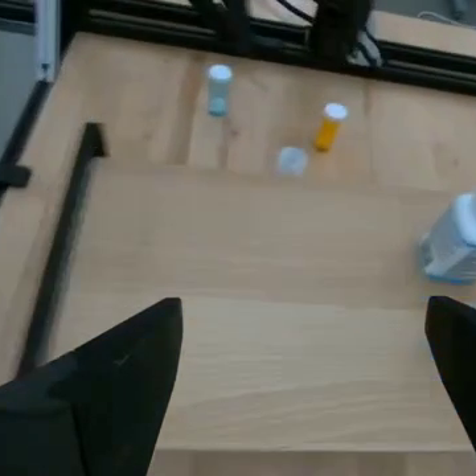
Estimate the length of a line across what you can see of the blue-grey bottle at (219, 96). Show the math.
True span ≈ 6.4 cm
Edges: (219, 64), (219, 115)
Apparent span = 115 − 64 = 51 px
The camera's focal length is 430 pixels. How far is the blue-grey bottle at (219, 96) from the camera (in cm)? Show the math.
Depth = focal length × true span / apparent span = 430 × 6.4 / 51 = 54.0 cm
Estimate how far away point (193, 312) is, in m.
0.265
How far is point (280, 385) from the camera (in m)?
0.251
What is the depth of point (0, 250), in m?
0.415
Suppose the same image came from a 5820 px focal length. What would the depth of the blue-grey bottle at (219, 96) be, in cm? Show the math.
Depth = focal length × true span / apparent span = 5820 × 6.4 / 51 = 730.4 cm
